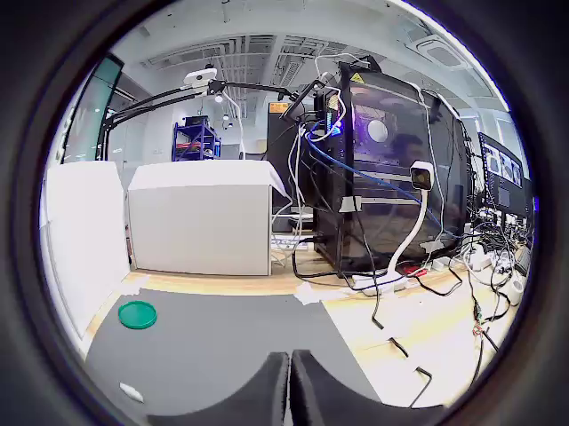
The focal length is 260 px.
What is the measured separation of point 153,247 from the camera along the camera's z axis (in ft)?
1.603

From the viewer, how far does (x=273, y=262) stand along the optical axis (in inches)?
24.03

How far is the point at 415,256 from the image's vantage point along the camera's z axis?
0.555 m

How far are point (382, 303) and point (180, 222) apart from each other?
0.426 m

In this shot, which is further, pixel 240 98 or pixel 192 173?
pixel 240 98

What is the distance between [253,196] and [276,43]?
3.192 metres

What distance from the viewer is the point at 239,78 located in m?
4.470

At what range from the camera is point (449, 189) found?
1.764 ft

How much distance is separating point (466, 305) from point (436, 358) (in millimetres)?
183

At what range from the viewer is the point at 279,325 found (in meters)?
0.341

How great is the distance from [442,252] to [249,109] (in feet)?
17.086

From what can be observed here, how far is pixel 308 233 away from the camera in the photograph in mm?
877

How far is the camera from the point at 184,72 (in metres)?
3.613

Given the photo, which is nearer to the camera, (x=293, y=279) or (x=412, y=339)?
(x=412, y=339)

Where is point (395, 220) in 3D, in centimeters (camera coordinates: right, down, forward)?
(24.4, 0.1, 52.6)

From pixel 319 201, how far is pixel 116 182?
0.514m

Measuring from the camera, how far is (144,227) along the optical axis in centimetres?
47.5

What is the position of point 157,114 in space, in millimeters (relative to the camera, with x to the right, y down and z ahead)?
(-2646, -2161, 3932)

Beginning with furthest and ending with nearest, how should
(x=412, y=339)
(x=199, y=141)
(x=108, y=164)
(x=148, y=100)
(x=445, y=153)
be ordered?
(x=199, y=141), (x=445, y=153), (x=148, y=100), (x=108, y=164), (x=412, y=339)

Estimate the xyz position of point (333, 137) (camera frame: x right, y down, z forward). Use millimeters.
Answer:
(101, -181, 516)

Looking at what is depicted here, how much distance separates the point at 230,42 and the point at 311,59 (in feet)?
4.854

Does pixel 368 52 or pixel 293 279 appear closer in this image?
pixel 293 279

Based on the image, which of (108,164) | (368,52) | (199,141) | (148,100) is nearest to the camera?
(108,164)
